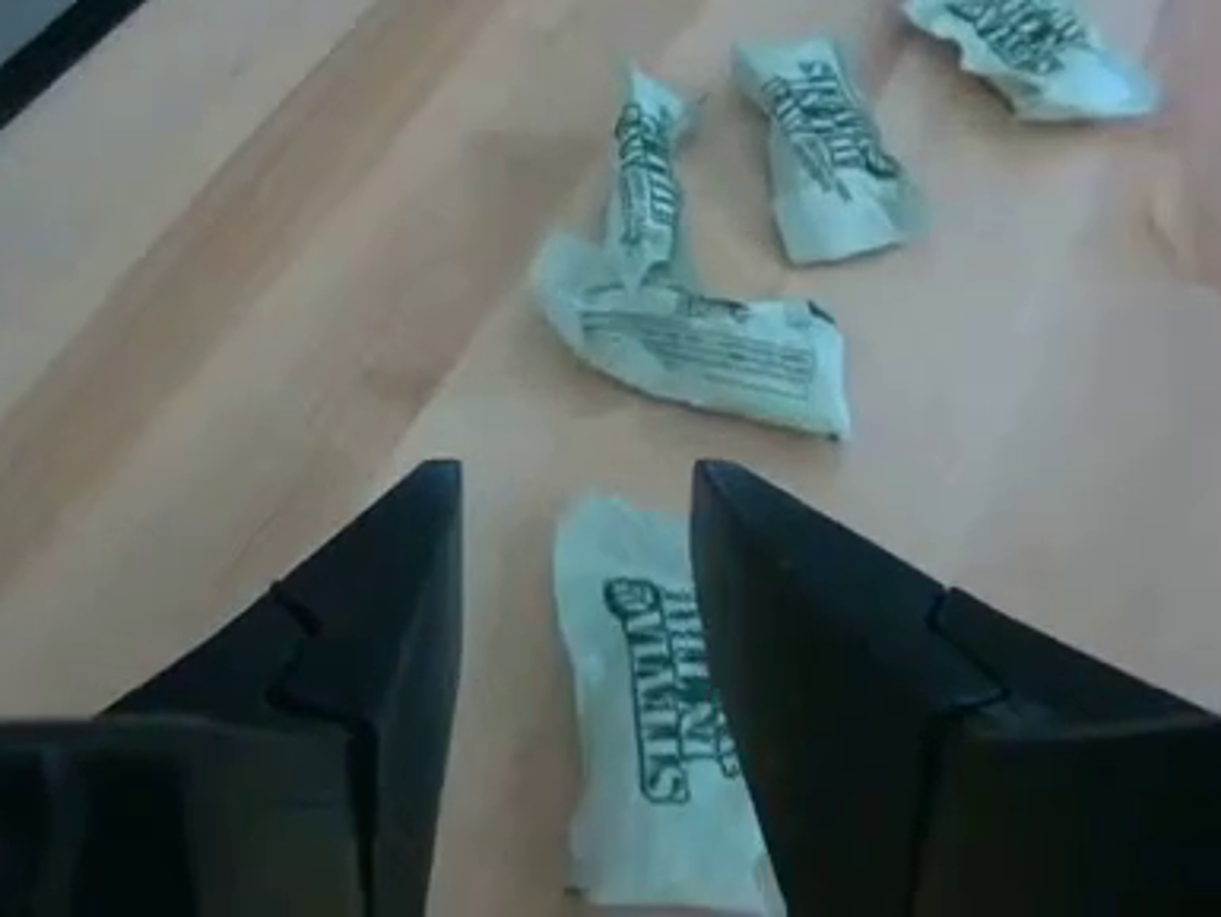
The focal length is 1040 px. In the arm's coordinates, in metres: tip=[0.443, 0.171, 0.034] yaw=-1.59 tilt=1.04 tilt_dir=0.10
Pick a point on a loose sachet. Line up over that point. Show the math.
Loose sachet: at (651, 705)
Going straight down, the gripper lands at: (633, 655)
Error right in the image ≈ 0.002 m
Error up in the image ≈ -0.007 m
Image right, in the arm's axes = (cos(yaw), sin(yaw)) = (cos(-1.59), sin(-1.59)) = (-0.019, -1.000)
Image up, in the arm's axes = (-sin(yaw), cos(yaw)) = (1.000, -0.019)
Move = error right × image right + error up × image up = 0.002 × (-0.019, -1.000) + (-0.007) × (1.000, -0.019) = (-0.007, -0.002) m
New position = tip + move = (0.443, 0.171) + (-0.007, -0.002) = (0.436, 0.169) m
Distance to move = √((-0.007)² + (-0.002)²) = 0.007 m
Already lined up (within 0.02 m)? 0.007 < 0.02, so yes
